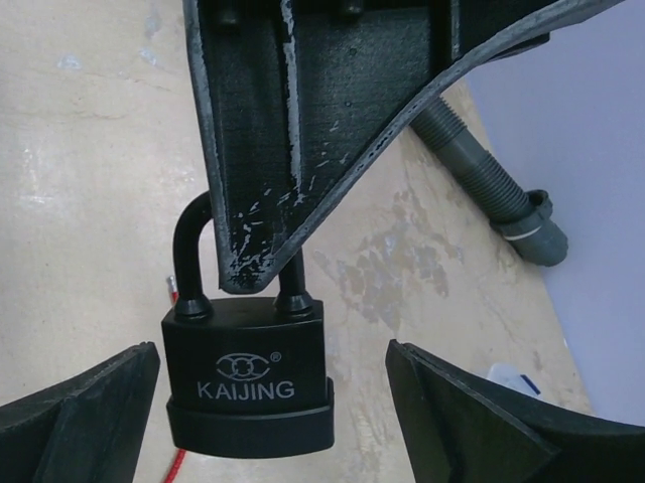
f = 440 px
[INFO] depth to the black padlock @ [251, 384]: 134 millimeters
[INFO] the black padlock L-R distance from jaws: 6 millimeters left
